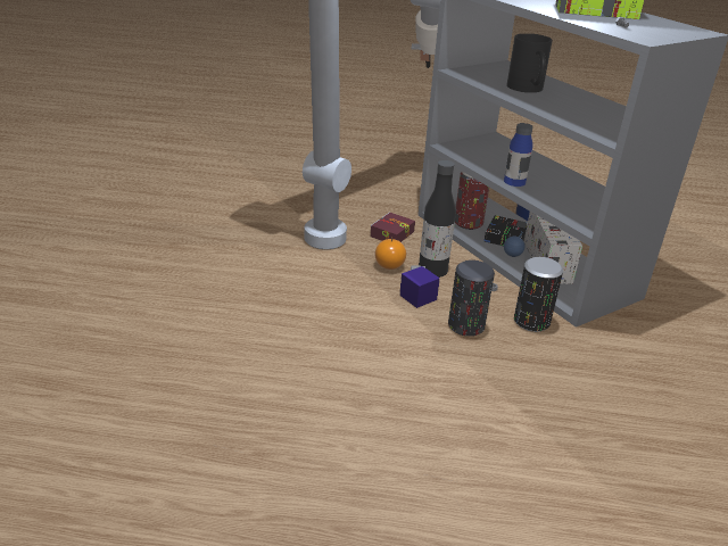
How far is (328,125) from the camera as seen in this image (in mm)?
1326

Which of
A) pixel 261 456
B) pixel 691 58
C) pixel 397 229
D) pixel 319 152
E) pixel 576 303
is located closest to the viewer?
pixel 261 456

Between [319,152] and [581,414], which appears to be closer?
[581,414]

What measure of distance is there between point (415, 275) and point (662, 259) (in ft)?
1.896

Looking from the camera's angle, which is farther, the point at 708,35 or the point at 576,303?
the point at 576,303

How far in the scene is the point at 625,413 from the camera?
1.089m

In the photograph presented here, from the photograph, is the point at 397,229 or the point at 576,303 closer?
the point at 576,303

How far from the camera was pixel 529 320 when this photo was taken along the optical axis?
4.074 feet

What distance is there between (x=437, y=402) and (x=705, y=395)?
44.1cm

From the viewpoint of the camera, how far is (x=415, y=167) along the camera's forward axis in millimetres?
1841

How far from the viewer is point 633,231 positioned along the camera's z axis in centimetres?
122.3

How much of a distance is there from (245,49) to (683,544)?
2343 mm

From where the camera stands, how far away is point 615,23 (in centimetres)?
113.0

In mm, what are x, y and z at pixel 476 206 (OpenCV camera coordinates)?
(240, -142, 1502)

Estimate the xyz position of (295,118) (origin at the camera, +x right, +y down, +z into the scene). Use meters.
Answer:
(-0.206, -0.460, 2.099)

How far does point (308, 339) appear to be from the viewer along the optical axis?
3.949 feet

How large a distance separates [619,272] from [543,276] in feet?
0.569

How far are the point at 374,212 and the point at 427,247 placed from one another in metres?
0.285

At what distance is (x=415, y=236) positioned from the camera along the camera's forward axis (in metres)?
1.531

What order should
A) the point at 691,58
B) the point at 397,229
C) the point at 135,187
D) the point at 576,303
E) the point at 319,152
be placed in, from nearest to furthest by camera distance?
the point at 691,58
the point at 576,303
the point at 319,152
the point at 397,229
the point at 135,187

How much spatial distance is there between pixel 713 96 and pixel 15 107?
91.41 inches

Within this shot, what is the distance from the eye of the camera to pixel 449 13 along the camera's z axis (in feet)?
4.497

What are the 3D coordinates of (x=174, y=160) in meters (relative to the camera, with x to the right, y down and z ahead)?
(-0.485, -0.287, 1.798)
